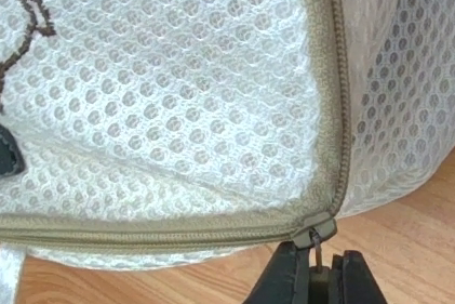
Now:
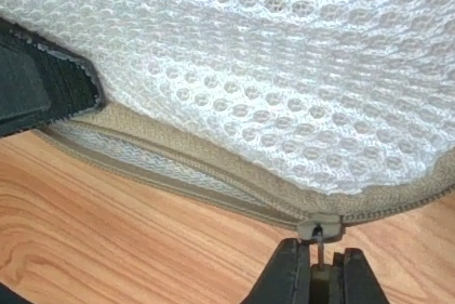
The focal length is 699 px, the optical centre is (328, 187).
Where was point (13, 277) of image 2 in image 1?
out of view
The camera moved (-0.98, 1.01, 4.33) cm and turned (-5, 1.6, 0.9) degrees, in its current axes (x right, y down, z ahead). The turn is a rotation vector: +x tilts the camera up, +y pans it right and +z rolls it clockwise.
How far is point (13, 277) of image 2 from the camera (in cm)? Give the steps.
In image 1: out of view, so can't triangulate
Depth ~ 26.1 cm
